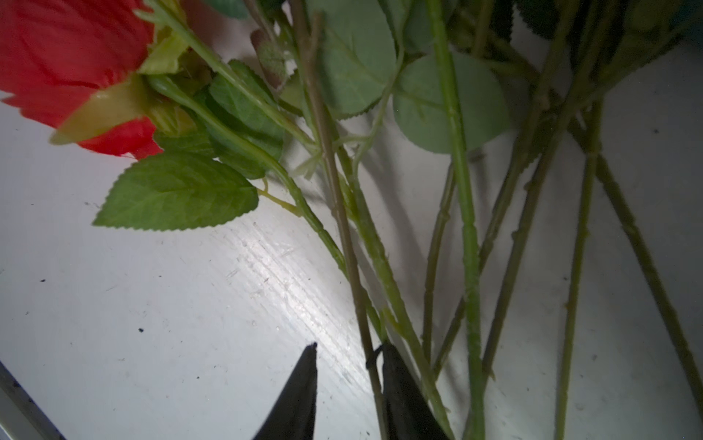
For the tool to point directly at the red flower at 71,44, does it move up or down in the camera picture? up
